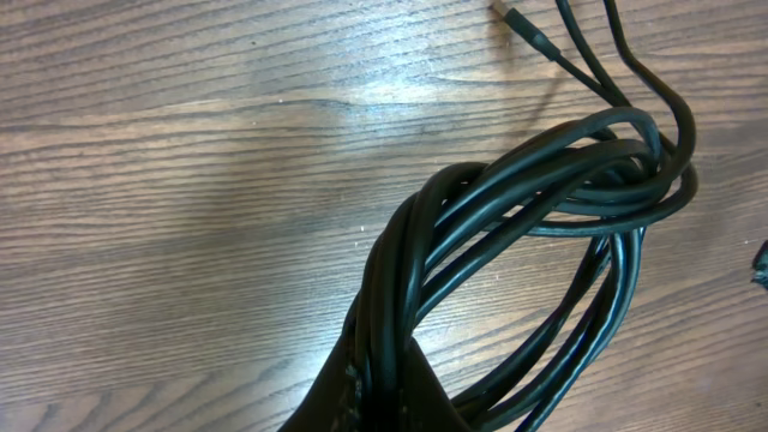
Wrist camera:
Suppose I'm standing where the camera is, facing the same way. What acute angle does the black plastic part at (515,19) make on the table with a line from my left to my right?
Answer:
Approx. 35°.
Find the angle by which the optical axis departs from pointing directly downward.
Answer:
Approx. 16°.
